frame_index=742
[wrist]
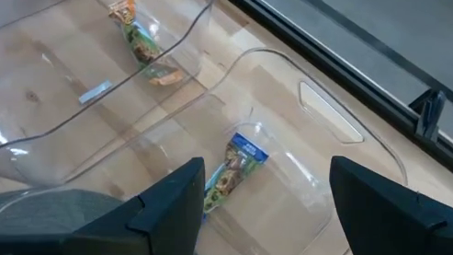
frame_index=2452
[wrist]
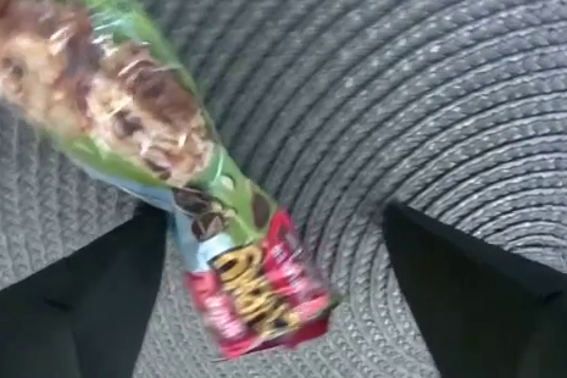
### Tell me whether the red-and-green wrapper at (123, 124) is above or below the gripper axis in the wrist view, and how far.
Up: 1.4 inches.

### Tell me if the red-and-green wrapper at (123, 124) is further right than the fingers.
No.

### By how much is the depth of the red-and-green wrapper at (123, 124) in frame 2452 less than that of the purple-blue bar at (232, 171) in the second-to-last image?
8.9 inches.

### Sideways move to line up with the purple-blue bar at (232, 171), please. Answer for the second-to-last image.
Left: 1.0 inches.

